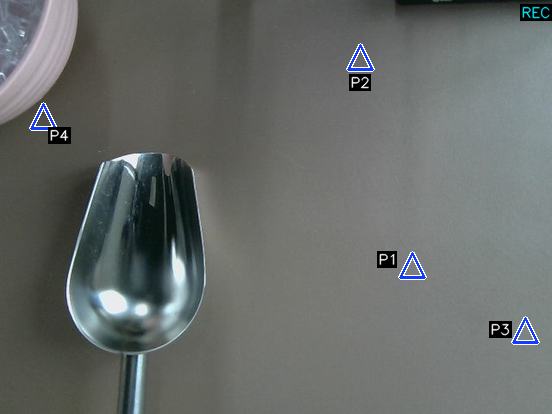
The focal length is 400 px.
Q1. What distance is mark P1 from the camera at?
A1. Roughly 31.9 cm

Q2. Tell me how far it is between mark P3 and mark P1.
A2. Roughly 10.6 cm

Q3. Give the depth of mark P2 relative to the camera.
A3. Roughly 31.6 cm

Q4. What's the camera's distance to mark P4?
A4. Roughly 31.6 cm

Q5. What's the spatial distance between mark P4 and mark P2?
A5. Roughly 25.6 cm

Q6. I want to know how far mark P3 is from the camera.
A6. Roughly 32.0 cm

